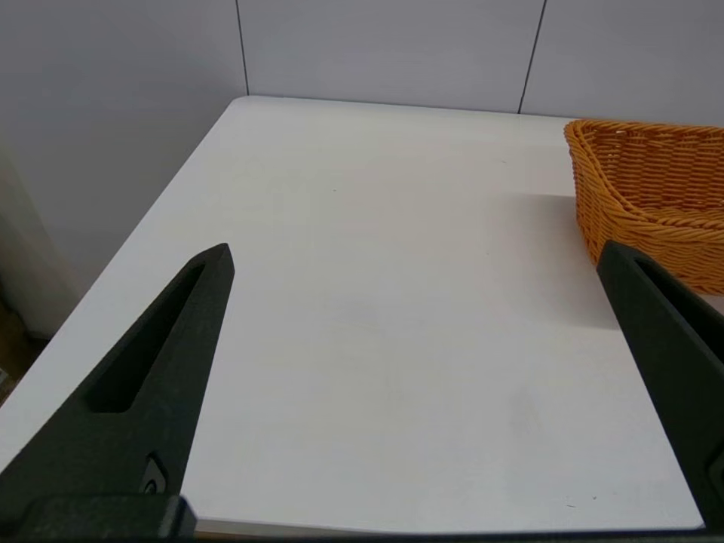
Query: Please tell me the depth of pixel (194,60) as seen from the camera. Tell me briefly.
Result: The camera's distance to pixel (194,60) comes out to 69 centimetres.
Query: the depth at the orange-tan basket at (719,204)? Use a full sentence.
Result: Measured from the camera, the orange-tan basket at (719,204) is 51 centimetres away.
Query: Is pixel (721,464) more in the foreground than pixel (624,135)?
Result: yep
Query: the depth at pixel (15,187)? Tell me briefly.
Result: Pixel (15,187) appears at a camera distance of 93 centimetres.
